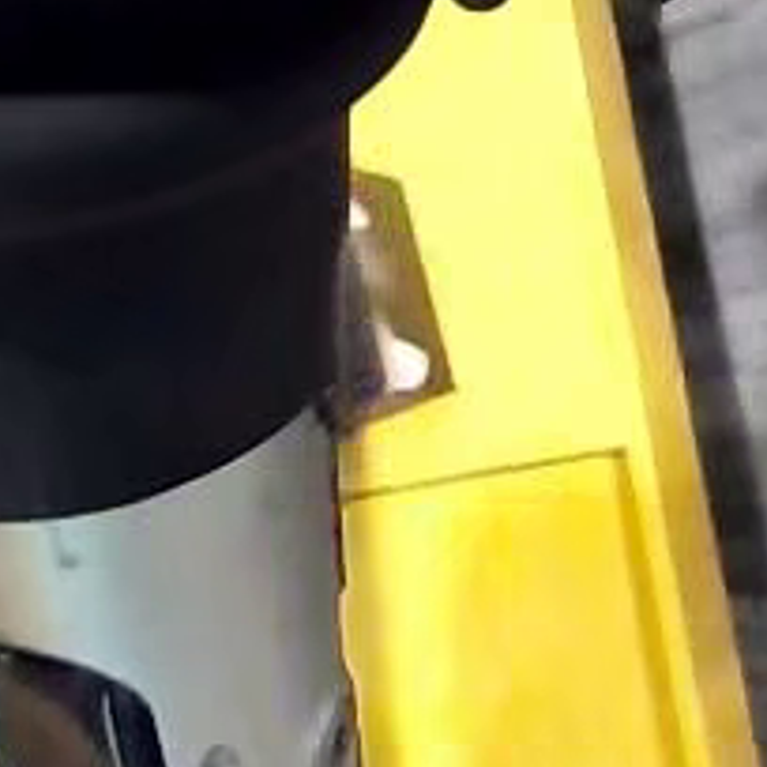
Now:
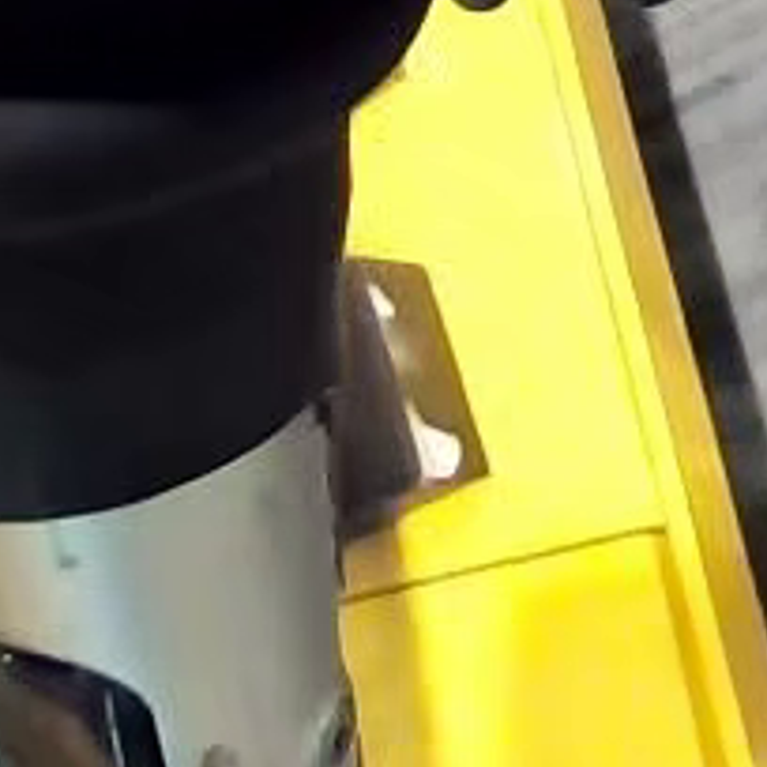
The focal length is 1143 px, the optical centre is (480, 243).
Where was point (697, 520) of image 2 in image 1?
[657, 446]
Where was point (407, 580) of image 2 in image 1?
[367, 489]
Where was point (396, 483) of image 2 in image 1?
[361, 392]
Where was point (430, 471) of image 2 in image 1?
[395, 383]
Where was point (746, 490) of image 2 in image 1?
[707, 420]
